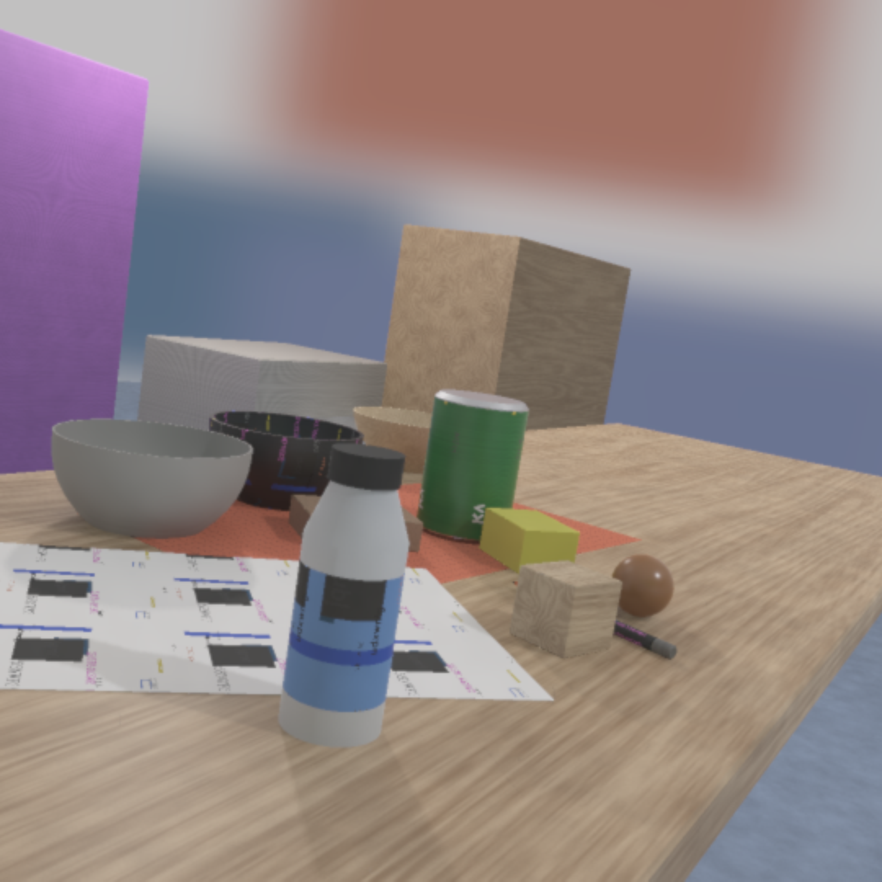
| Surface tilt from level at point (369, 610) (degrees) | 90 deg |
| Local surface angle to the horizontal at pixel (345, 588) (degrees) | 90 deg |
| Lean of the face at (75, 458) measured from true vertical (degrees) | 5 deg |
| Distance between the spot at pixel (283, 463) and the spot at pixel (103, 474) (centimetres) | 16 centimetres |
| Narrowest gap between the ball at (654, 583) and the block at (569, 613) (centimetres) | 6 centimetres |
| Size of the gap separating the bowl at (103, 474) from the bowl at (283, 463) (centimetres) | 2 centimetres |
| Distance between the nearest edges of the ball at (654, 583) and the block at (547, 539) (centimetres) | 6 centimetres |
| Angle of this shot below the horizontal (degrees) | 8 deg |
